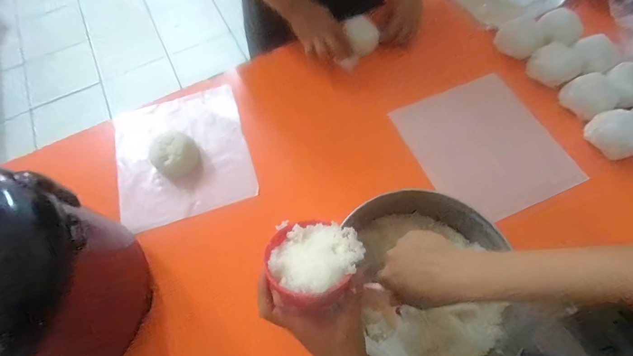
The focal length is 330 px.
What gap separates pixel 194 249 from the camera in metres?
0.548

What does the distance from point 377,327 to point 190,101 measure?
561 millimetres

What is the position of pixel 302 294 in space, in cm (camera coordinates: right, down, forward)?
(-1.3, 10.4, 29.1)

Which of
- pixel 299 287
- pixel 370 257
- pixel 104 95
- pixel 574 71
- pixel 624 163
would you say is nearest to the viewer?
pixel 299 287

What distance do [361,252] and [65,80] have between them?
2.151m

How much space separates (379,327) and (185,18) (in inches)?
84.26

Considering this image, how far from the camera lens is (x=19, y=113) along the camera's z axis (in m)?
1.675

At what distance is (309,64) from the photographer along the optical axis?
0.676m

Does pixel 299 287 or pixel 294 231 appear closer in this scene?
pixel 299 287

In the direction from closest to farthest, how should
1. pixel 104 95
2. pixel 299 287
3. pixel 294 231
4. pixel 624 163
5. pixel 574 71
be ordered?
pixel 299 287, pixel 294 231, pixel 624 163, pixel 574 71, pixel 104 95

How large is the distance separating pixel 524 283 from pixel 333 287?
19.0 centimetres

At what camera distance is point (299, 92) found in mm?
678

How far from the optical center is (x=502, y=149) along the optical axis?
605 mm

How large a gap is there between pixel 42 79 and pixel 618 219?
245.4cm

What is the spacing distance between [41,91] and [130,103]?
19.66 inches

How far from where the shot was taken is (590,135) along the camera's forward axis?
0.574m

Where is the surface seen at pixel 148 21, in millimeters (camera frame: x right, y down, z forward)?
(-1024, -955, 1989)

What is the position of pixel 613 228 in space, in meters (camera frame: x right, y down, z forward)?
(0.539, 0.091, 0.592)

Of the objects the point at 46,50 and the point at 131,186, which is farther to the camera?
the point at 46,50

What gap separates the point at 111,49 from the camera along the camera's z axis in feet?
6.286

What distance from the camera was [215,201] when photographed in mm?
584

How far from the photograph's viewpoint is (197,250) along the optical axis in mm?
550

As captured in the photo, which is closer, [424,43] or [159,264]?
[159,264]
